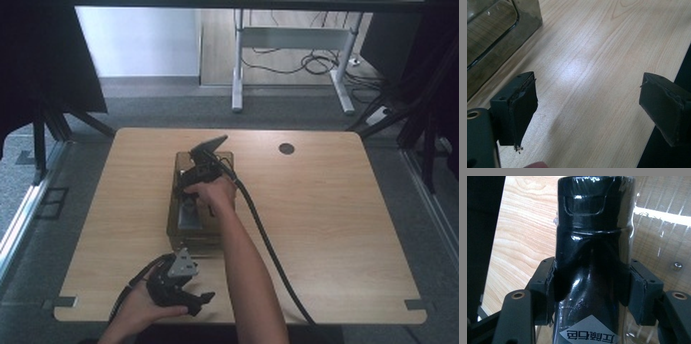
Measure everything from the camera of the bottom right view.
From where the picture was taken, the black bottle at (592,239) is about 3 inches away.
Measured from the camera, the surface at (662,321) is 3 inches away.
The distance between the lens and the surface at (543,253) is 9 inches.
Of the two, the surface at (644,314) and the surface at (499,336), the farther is the surface at (644,314).
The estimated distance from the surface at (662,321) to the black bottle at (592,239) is 2 inches.
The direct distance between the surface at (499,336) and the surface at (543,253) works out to 7 inches.
